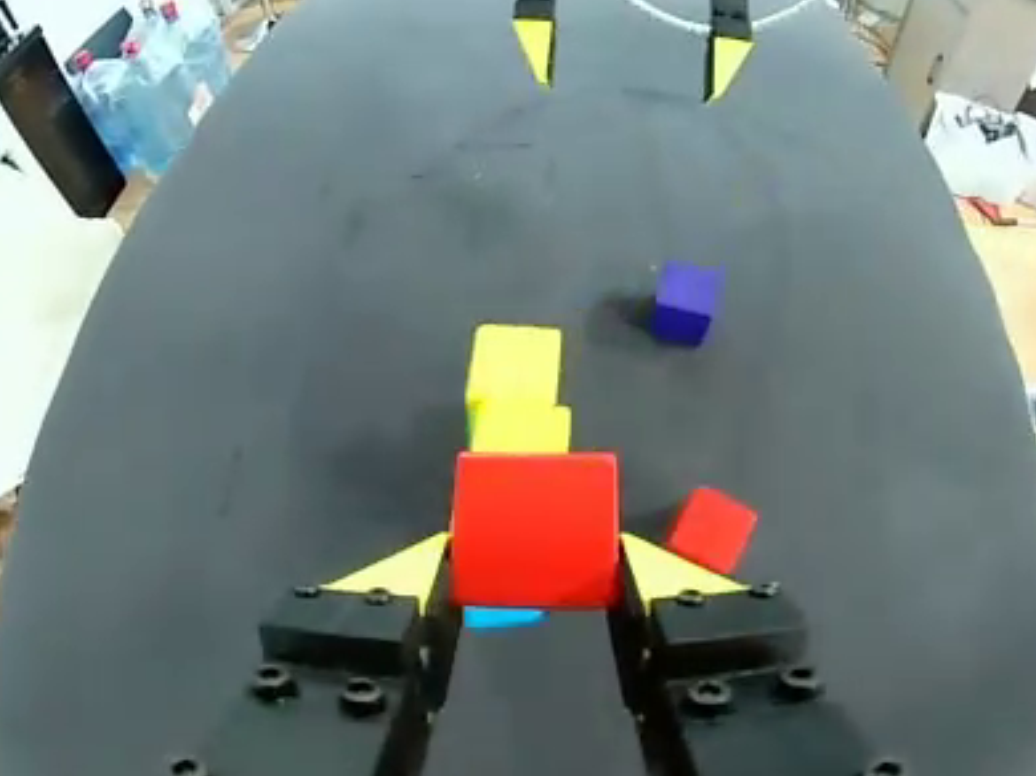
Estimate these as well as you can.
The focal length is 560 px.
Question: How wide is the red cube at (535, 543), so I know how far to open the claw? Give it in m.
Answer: 0.031 metres

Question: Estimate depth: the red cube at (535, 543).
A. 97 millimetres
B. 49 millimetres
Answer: A. 97 millimetres

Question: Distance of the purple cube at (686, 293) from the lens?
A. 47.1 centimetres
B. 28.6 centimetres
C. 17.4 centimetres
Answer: B. 28.6 centimetres

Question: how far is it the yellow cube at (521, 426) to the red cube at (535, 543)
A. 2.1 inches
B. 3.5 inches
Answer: B. 3.5 inches

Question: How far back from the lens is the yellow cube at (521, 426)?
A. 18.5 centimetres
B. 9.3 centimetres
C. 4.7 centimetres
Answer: A. 18.5 centimetres

